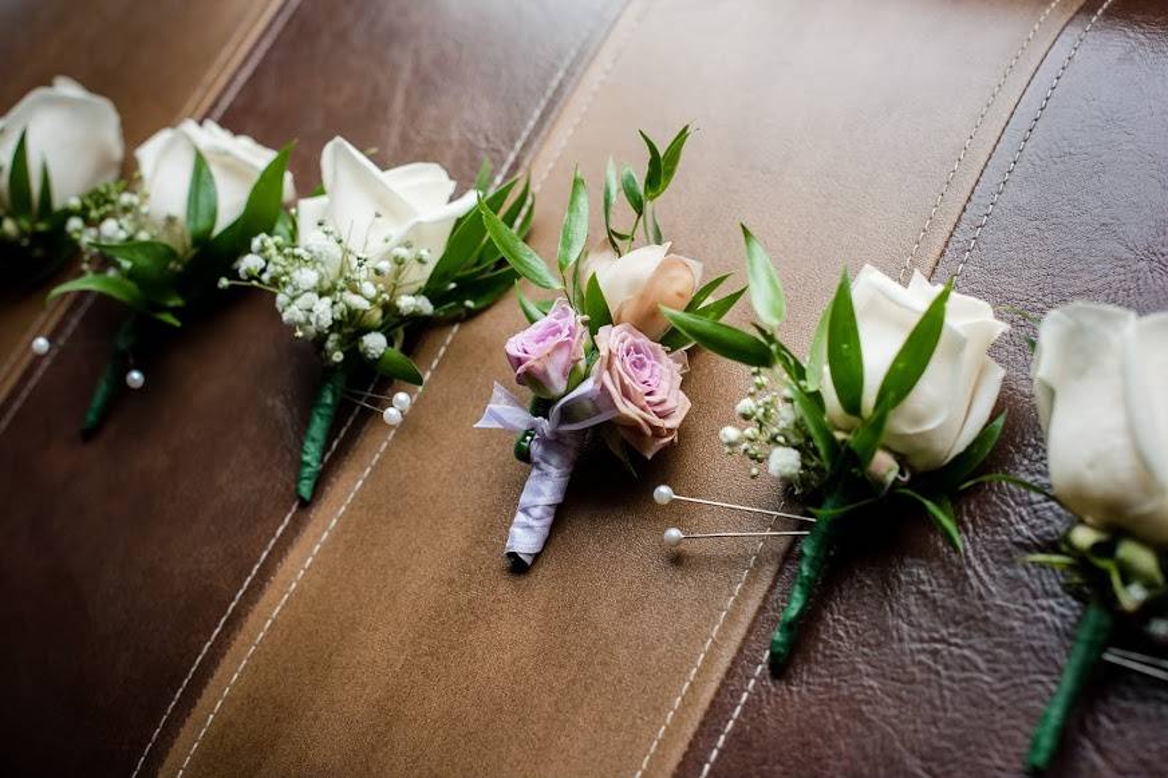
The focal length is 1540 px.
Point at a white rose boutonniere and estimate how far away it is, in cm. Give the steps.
Location: (860, 407)
Opposite edges: (772, 672), (916, 275)
Size in the image = sqrt((916 - 772)^2 + (672 - 275)^2) = 422 px
Actual size: about 9.0 cm
Depth = focal length * actual size / size in the image = 1540 * 9.0 / 422 = 32.8 cm
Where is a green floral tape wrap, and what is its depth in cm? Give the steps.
Location: (803, 587)
Opposite edges: (772, 675), (835, 496)
Size in the image = sqrt((835 - 772)^2 + (675 - 496)^2) = 190 px
Actual size: about 4.1 cm
Depth = focal length * actual size / size in the image = 1540 * 4.1 / 190 = 33.2 cm
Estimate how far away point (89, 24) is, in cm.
50.1
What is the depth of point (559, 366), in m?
0.35
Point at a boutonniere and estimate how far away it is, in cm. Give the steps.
Location: (596, 340)
Opposite edges: (524, 569), (685, 127)
Size in the image = sqrt((685 - 524)^2 + (569 - 127)^2) = 470 px
Actual size: about 11.0 cm
Depth = focal length * actual size / size in the image = 1540 * 11.0 / 470 = 36.0 cm
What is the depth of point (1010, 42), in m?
0.38
